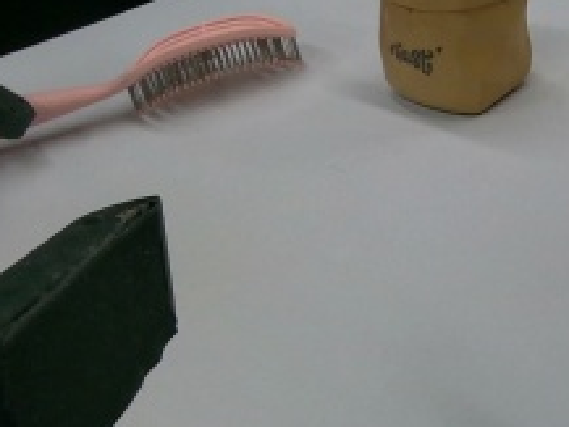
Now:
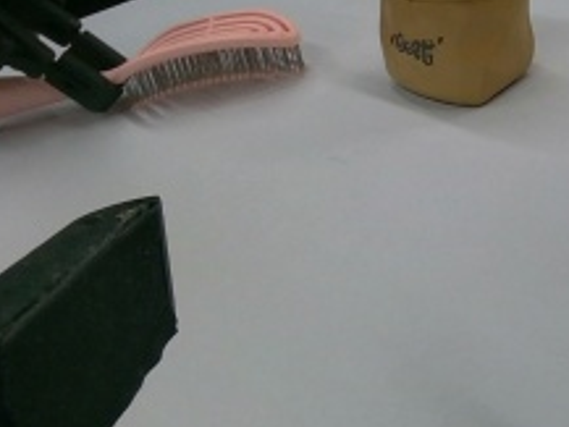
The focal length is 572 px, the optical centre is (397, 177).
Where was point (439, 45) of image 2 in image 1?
[437, 55]
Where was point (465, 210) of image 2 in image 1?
[464, 218]
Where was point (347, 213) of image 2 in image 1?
[347, 221]
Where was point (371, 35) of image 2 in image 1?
[370, 44]
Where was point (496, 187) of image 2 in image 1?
[495, 195]
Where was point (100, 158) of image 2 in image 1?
[102, 166]
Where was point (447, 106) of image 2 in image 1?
[445, 114]
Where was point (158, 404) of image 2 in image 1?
[160, 411]
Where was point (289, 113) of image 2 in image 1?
[289, 122]
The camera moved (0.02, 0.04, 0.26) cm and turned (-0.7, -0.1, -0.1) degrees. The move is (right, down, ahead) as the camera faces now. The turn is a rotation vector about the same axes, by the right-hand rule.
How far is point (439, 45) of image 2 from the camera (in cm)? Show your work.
In image 1: (437, 55)
Lens distortion: small
Without the rotation = (437, 55) rotated by (0.7, 0.1, 0.1) degrees = (438, 48)
Shift in y = 48 - 45 = 3 px, too small to triangulate
Depth ≈ 28.2 cm
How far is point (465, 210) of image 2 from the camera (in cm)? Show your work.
In image 1: (464, 218)
Lens distortion: small
Without the rotation = (464, 218) rotated by (0.7, 0.1, 0.1) degrees = (465, 211)
Shift in y = 211 - 210 = 1 px, too small to triangulate
Depth ≈ 23.4 cm
